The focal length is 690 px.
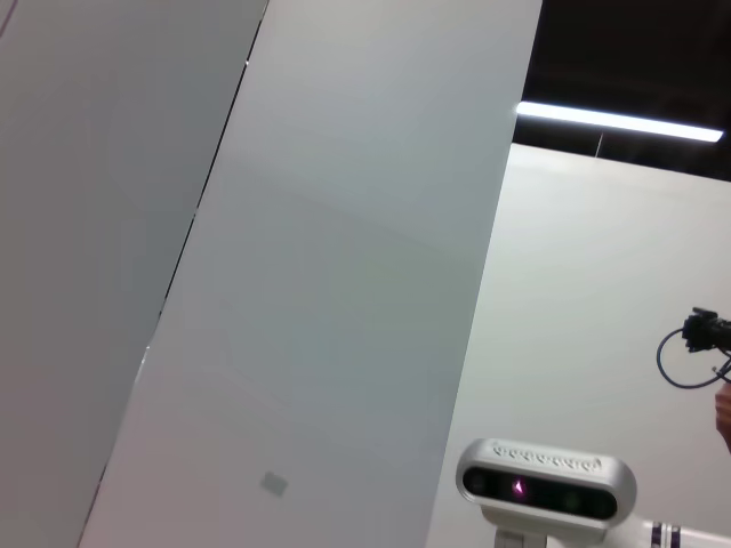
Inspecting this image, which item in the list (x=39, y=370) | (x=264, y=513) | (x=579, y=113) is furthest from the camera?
(x=579, y=113)

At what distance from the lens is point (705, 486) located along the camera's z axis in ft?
8.97

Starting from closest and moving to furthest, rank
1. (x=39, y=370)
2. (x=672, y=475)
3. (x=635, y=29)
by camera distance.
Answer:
(x=39, y=370), (x=672, y=475), (x=635, y=29)

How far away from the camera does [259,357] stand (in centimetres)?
88.1

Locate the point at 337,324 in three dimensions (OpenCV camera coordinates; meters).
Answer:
(-0.027, 0.062, 0.904)

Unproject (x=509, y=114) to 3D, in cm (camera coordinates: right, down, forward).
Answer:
(21.8, -23.5, 100.5)

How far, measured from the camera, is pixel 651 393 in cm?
281.2

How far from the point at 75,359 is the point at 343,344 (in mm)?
326

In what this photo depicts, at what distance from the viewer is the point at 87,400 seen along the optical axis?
754mm

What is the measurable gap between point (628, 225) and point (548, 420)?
3.066 ft

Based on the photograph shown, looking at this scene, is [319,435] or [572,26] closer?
[319,435]

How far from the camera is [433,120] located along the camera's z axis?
98.6 centimetres

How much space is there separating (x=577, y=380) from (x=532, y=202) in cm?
78.3

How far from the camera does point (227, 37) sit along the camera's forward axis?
89.5cm

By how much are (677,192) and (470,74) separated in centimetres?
242.1

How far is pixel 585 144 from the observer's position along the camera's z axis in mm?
4095

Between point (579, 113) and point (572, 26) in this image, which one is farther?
point (579, 113)

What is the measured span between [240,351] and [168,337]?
90mm

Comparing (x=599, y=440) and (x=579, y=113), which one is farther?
(x=579, y=113)

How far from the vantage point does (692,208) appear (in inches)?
120.66

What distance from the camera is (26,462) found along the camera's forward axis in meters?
0.67

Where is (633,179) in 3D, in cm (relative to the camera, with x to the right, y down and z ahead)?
(121.3, -43.3, 309.2)

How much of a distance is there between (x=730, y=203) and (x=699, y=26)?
2.962ft
